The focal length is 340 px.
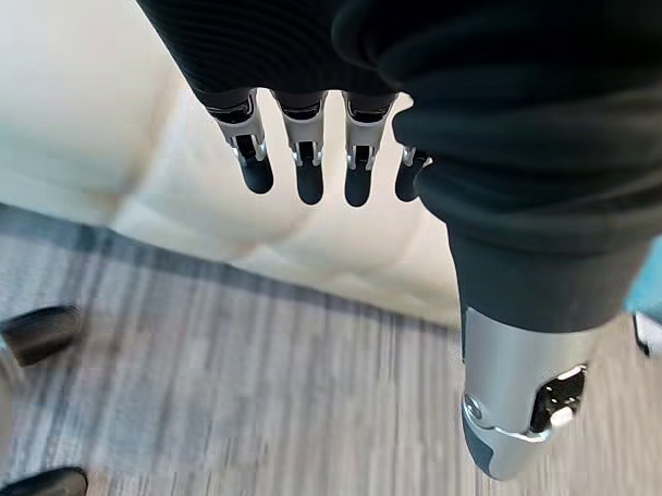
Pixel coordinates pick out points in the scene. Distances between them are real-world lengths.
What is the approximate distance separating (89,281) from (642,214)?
67.1 centimetres

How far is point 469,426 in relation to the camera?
8.2 centimetres

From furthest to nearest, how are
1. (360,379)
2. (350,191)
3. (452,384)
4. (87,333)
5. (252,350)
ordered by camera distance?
(452,384) > (360,379) > (252,350) > (87,333) > (350,191)

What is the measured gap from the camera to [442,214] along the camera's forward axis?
0.068m

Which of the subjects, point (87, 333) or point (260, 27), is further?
point (87, 333)

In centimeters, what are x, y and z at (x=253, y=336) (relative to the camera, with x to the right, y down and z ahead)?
(-16.2, 18.6, 70.3)

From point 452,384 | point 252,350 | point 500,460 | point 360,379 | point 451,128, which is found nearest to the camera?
point 451,128

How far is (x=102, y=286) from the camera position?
565mm

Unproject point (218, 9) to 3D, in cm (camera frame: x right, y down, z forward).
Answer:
(-2.0, -4.2, 6.3)

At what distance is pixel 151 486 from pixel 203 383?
0.173m

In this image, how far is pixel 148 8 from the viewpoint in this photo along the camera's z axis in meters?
0.064

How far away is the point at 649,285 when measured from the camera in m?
0.683

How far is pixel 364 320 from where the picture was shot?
91.3 centimetres

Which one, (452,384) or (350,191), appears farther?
(452,384)

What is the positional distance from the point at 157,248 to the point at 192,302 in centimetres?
11.8

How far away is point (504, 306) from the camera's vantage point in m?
0.063

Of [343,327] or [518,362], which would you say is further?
[343,327]

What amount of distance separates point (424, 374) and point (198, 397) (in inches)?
27.11

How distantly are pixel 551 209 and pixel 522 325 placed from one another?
0.074 feet

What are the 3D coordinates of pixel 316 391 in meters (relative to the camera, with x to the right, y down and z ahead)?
(-0.034, 0.333, 0.776)

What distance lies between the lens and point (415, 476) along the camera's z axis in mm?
938

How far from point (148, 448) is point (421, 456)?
2.477 ft

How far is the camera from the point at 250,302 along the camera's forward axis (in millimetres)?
714
